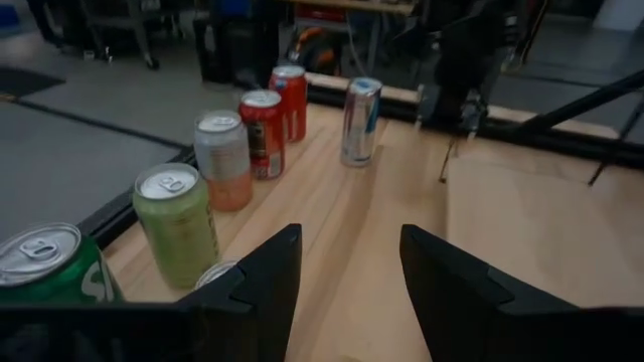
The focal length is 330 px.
(1) How much more forward travel do the fingers need to be level with the silver can @ (360, 104) in inches? Number only.
Solution: 15.6
(2) Please tell me the depth of the red can @ (260, 106) as seen from the camera. (in inches) Number only.
Solution: 17.2
(3) Please say if the red can @ (260, 106) is on the left or right of the tool.
Solution: left
